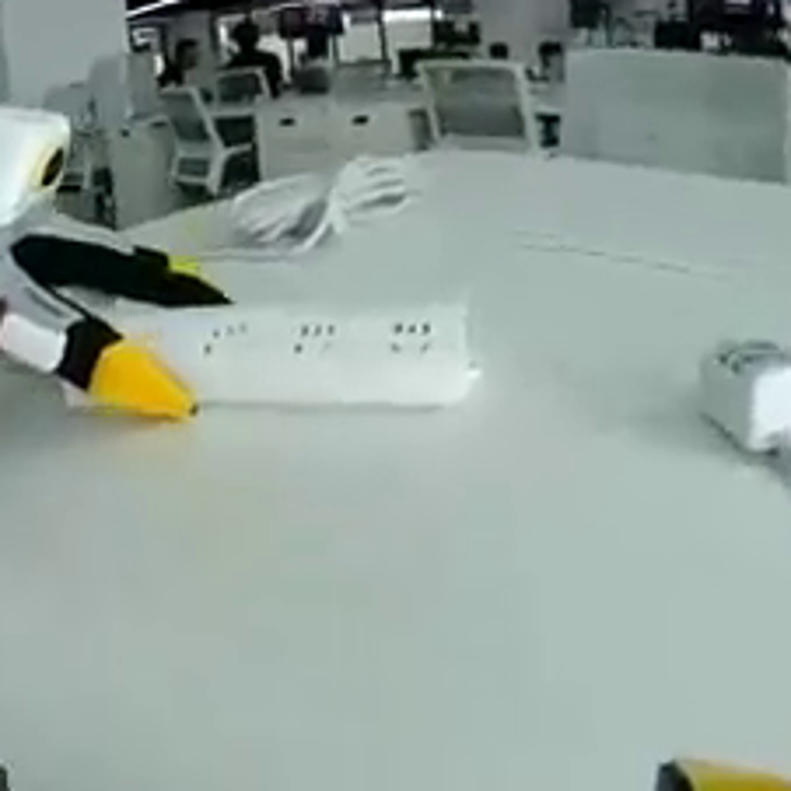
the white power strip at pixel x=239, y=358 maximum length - 142 millimeters
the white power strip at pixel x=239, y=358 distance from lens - 340 millimeters
